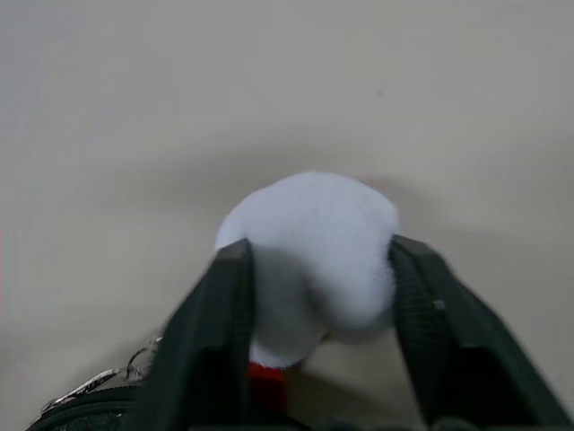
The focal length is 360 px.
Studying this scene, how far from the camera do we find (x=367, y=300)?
0.271ft

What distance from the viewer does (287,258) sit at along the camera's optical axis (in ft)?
0.28

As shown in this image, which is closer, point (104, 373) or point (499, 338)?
point (499, 338)

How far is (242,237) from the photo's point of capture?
3.64 inches

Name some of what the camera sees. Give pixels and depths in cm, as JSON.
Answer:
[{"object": "white fluffy pom-pom", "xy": [314, 242], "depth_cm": 8.5}]

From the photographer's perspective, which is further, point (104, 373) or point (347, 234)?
point (104, 373)

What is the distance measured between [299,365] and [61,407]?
7.2 cm

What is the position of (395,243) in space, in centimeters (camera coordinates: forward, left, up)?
(8.5, -2.7, -0.7)

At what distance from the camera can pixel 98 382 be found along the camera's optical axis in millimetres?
118

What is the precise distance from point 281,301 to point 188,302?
2.4 cm

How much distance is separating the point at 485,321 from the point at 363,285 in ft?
0.08

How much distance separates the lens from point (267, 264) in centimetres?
8.7

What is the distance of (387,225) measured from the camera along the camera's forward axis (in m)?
0.09

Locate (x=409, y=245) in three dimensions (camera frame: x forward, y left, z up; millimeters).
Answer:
(82, -29, -7)

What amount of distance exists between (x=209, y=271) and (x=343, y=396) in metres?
0.05

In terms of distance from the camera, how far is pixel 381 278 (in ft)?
0.27

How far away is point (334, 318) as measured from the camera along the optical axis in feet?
0.28
